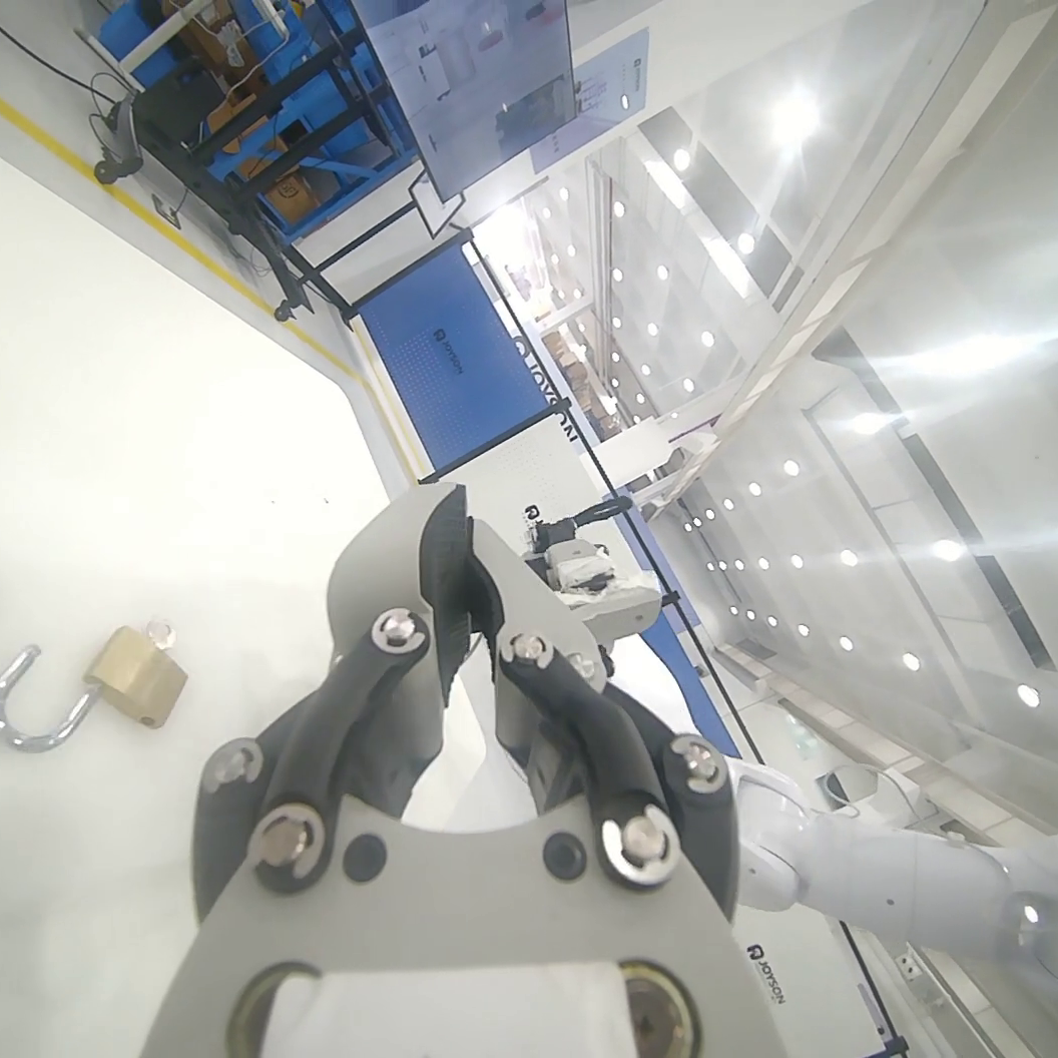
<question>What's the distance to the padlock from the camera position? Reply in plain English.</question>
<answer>In this image, the depth of the padlock is roughly 239 millimeters.</answer>
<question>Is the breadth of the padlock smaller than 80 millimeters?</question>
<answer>yes</answer>
